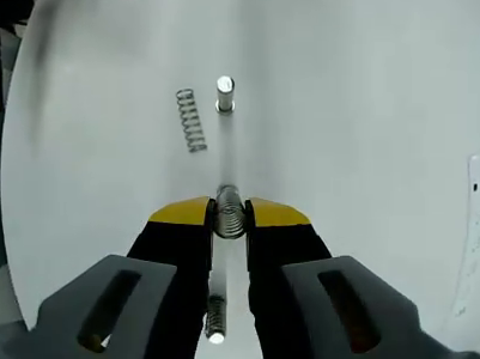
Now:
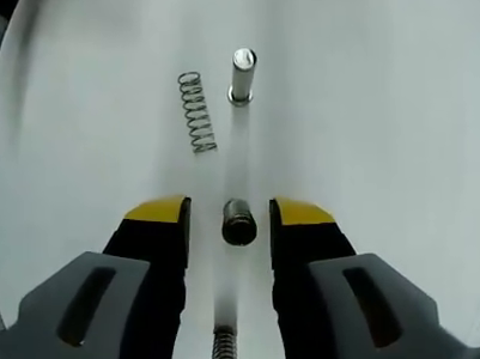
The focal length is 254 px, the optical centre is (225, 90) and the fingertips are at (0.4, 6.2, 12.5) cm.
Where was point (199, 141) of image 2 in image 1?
[193, 143]
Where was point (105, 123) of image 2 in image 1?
[117, 131]
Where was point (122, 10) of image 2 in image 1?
[127, 29]
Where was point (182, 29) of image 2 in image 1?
[178, 49]
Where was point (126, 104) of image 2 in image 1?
[133, 115]
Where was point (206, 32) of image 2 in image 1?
[197, 53]
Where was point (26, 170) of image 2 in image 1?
[46, 174]
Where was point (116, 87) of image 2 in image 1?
[125, 100]
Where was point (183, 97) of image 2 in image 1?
[180, 109]
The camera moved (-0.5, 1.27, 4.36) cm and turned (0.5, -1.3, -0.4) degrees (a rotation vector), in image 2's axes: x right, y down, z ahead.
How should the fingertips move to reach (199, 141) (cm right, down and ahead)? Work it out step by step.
Same point in image 1: (193, 143)
Lens distortion: small
Corrected for the turn = (193, 143) rotated by (-0.5, 1.3, 0.4) degrees = (198, 145)
Shift in y = 145 − 141 = 4 px, too small to triangulate
Depth by eye ≈ 16.7 cm
Right of the camera = (x − centre x) × depth / focal length = (199 − 225) × 16.7 / 254 = -1.7 cm
Down from the camera = (y − centre y) × depth / focal length = (141 − 90) × 16.7 / 254 = 3.4 cm
Offset = (right, down, depth) − fingertips = (-1.7, 3.4, 16.7) − (0.4, 6.2, 12.5) = (-2.1, -2.8, 4.2) cm
If I closed now, would that point be between the fingertips? no
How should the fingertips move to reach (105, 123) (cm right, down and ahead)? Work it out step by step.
Same point in image 1: (117, 131)
Lens distortion: large, but it mostly cancels out here
Corrected for the turn = (117, 131) rotated by (-0.5, 1.3, 0.4) degrees = (123, 132)
Shift in x = 123 − 105 = 18 px
Pixels from centre = 123 − 225 = -102 px
Depth = (focal length × move right − pixels from centre × move ahead) / shift = (254 × (-0.5) − (-102) × 4.36) / 18 = (-127 − (-444.72)) / 18 = 317.72 / 18 = 17.7 cm
Right of the camera ≈ -9.1 cm
Down from the camera ≈ 2.5 cm
Offset = (right, down, depth) − fingertips = (-9.1, 2.5, 17.7) − (0.4, 6.2, 12.5) = (-9.5, -3.7, 5.2) cm
If I closed now, would that point be between the fingertips? no
